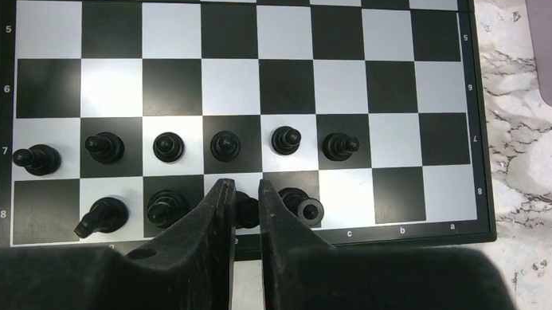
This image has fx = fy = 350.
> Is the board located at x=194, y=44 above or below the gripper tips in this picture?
The board located at x=194, y=44 appears above the gripper tips in the picture.
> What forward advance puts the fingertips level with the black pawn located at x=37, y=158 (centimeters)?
That'd be 2.0 centimeters.
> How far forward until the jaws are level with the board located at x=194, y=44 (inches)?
3.3 inches forward.
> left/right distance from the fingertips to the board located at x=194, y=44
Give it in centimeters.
Just about 3.0 centimeters left.
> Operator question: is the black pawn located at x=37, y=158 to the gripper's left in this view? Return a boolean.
true
